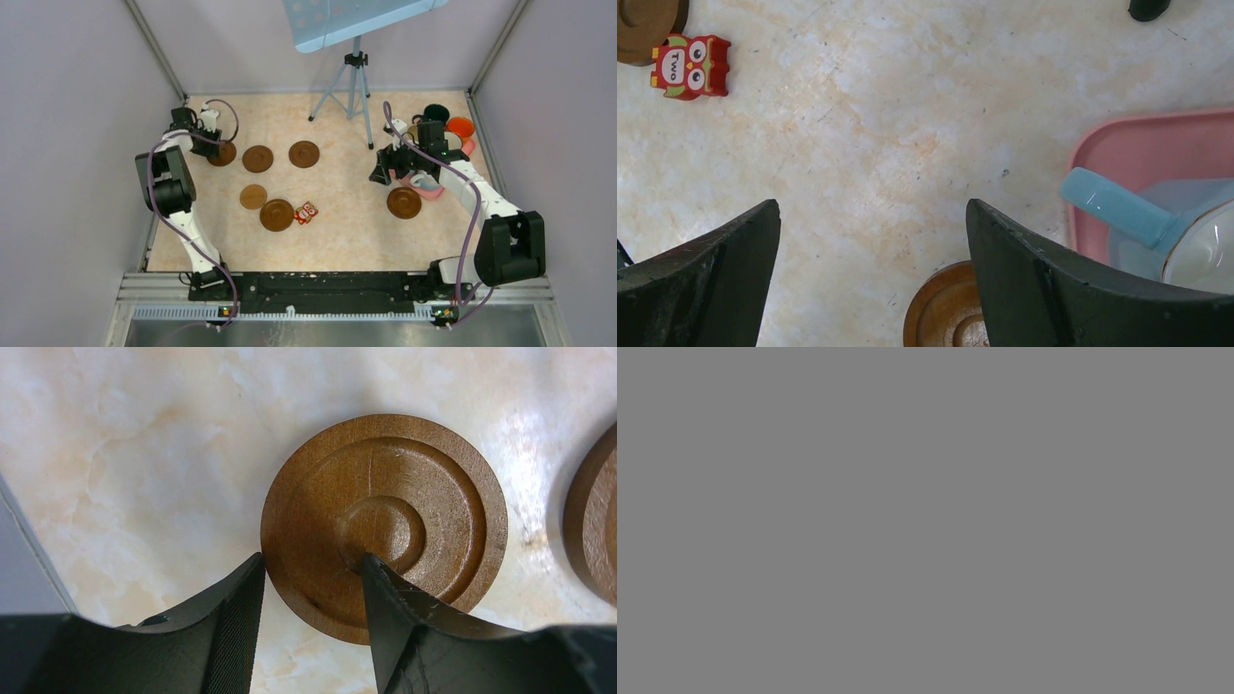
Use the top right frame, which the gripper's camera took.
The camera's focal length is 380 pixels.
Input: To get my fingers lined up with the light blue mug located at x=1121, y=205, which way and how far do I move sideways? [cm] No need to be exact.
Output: The horizontal offset in the image from the tool tip to the light blue mug located at x=1121, y=205 is 9 cm to the right.
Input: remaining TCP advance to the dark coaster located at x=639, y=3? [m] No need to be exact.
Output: The gripper's remaining advance to be level with the dark coaster located at x=639, y=3 is 0.25 m.
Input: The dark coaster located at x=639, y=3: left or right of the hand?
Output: To center on the dark coaster located at x=639, y=3, the arm must translate left.
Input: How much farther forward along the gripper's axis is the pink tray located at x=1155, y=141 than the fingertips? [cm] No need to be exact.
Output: In the gripper's forward direction, the gap from the tips to the pink tray located at x=1155, y=141 measures 7 cm.
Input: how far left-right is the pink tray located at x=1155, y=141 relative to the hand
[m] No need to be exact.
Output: Measured sideways from the fingers, the position of the pink tray located at x=1155, y=141 is 0.17 m to the right.
